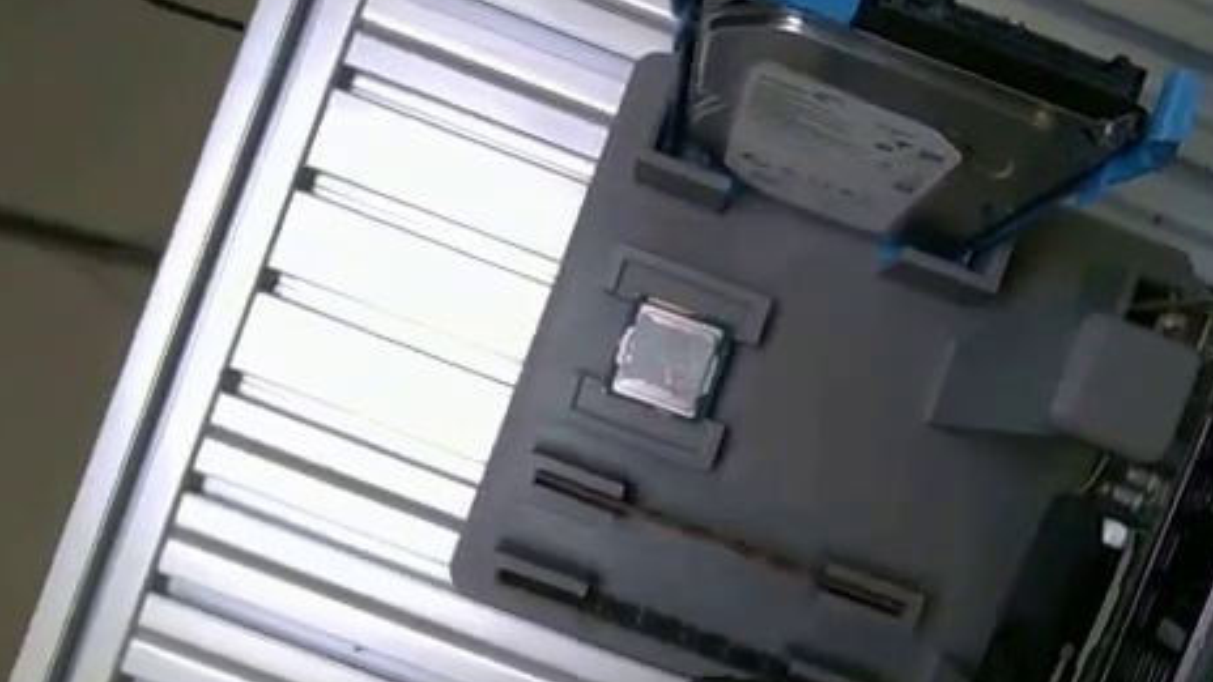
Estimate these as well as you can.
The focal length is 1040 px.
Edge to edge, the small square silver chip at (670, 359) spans 3.5cm.
